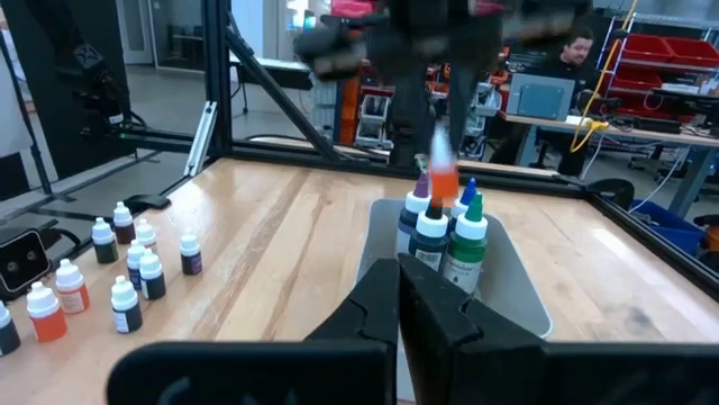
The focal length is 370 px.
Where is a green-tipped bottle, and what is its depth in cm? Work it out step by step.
Position in the image: (463, 258)
Opposite edges: (450, 239), (486, 246)
Apparent size = sqrt((486 - 450)^2 + (246 - 239)^2) = 37 px
True size: about 3.2 cm
Distance from the camera = focal length * true size / apparent size = 370 * 3.2 / 37 = 32.0 cm
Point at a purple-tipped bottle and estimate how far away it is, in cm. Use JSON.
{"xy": [418, 198], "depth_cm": 36.2}
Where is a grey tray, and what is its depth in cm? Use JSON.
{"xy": [508, 293], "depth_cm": 31.7}
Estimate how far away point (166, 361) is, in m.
0.04
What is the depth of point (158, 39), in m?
4.52
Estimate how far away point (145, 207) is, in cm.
49.5
